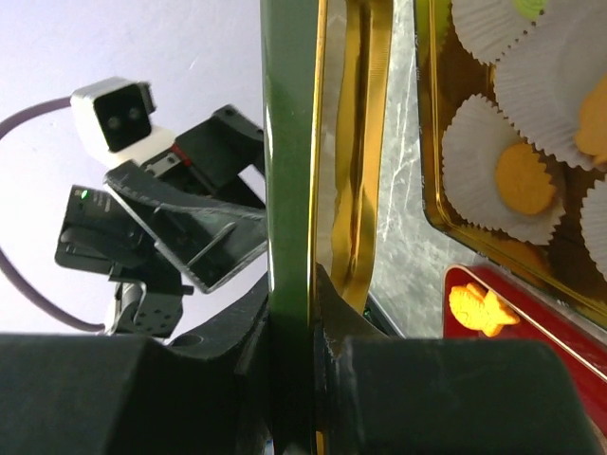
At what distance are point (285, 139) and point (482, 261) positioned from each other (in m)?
0.256

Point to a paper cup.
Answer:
(469,142)

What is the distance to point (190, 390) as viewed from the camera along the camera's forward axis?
0.154ft

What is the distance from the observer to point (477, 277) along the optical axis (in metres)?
0.273

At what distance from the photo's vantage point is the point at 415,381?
0.102ft

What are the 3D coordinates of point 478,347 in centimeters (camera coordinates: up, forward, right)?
(-1.1, 3.3, 1.5)

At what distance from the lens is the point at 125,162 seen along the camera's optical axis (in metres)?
0.240

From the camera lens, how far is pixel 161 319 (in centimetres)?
36.2

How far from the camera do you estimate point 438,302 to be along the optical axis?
0.378m

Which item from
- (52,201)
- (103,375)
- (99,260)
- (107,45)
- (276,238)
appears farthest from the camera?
(52,201)

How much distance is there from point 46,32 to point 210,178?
19.00 inches

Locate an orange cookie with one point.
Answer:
(527, 177)

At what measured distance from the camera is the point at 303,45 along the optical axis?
7.4 cm

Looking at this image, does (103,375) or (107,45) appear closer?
(103,375)

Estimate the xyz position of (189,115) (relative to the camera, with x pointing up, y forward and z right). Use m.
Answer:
(0.192, 0.645, -0.211)

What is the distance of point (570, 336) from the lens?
21.1 cm

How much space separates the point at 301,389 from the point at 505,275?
0.741 feet

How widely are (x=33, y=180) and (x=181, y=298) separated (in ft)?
1.470

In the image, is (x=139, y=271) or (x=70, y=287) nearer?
(x=139, y=271)
